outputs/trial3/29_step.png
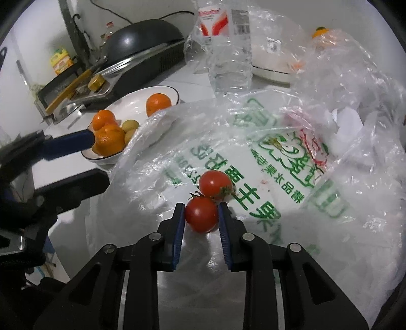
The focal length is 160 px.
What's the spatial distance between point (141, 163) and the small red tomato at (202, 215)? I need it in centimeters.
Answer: 8.0
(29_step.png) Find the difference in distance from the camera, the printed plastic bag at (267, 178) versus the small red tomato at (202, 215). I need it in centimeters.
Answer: 3.2
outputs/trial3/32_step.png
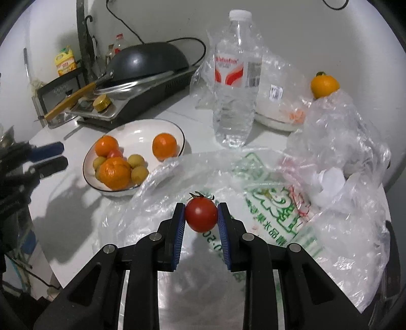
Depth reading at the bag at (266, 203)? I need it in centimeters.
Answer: 18.6
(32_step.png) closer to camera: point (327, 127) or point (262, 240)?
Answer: point (262, 240)
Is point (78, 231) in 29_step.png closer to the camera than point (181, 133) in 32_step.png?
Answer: yes
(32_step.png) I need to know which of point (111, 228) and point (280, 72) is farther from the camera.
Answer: point (280, 72)
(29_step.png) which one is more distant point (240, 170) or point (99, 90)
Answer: point (99, 90)
